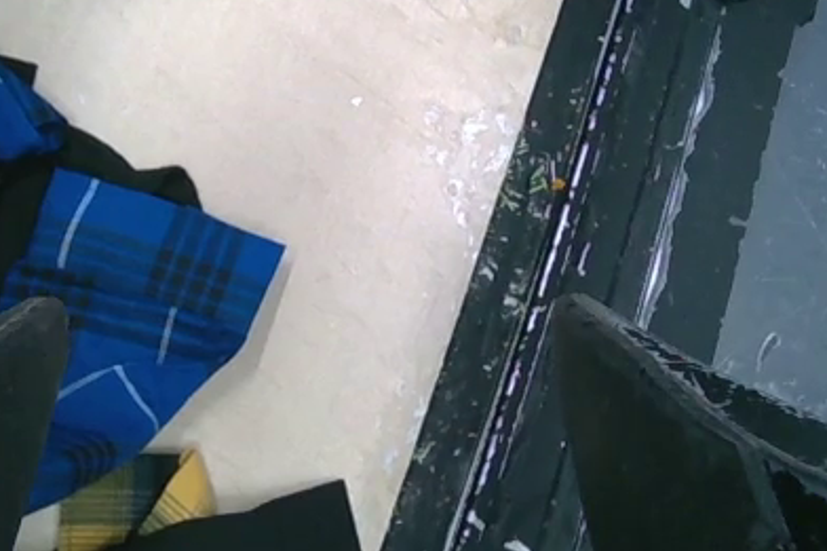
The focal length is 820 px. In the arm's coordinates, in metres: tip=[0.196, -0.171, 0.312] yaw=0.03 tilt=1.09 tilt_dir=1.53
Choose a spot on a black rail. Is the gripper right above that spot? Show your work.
Black rail: pixel (614, 89)
Spot straight below the gripper: (250, 367)
Offset right in the picture ≈ 0.218 m
Offset up in the picture ≈ 0.168 m
Picture right, in the arm's axes = (cos(yaw), sin(yaw)) = (cos(0.03), sin(0.03)) = (1.000, 0.030)
Picture up, in the arm's axes = (-sin(yaw), cos(yaw)) = (-0.030, 1.000)
Move = offset right × picture right + offset up × picture up = 0.218 × (1.000, 0.030) + 0.168 × (-0.030, 1.000) = (0.213, 0.175) m
Goal = tip + move = (0.196, -0.171) + (0.213, 0.175) = (0.409, 0.004) m
Length of the move = √(0.213² + 0.175²) = 0.276 m
Lined up (within 0.02 m)? 0.276 ≥ 0.02, so no
